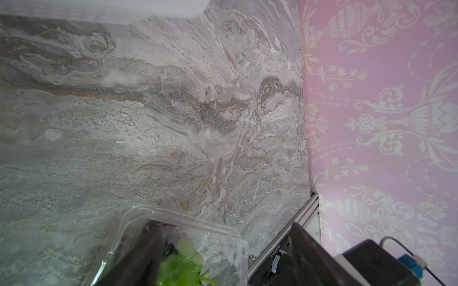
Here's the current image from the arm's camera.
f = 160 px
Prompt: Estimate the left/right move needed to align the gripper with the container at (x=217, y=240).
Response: left: 1.8 cm

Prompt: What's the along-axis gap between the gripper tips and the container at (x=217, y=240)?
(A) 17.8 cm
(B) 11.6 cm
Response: (B)

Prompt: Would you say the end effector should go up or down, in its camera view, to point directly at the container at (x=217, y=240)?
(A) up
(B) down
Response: (B)

